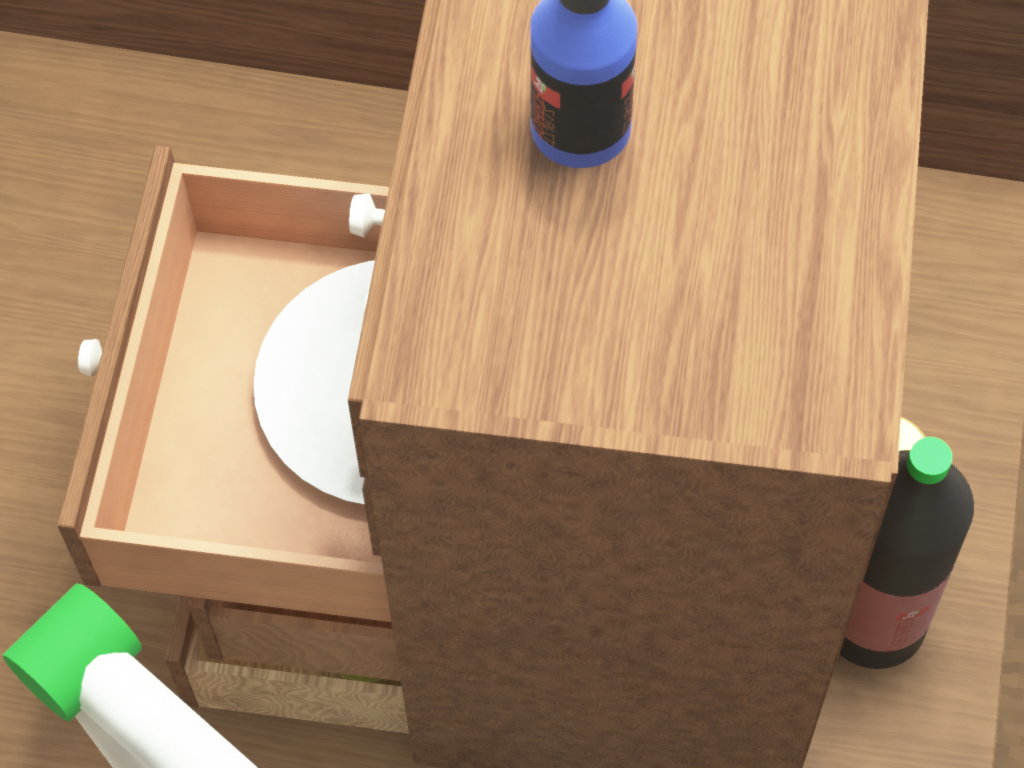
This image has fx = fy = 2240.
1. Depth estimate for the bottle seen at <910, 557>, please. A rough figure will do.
1.7 m
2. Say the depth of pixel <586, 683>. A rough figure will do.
1.6 m
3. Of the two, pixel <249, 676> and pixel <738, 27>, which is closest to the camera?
pixel <738, 27>
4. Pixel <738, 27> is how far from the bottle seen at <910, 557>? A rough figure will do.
0.5 m
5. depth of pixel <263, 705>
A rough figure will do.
1.8 m
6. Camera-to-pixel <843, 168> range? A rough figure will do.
1.4 m
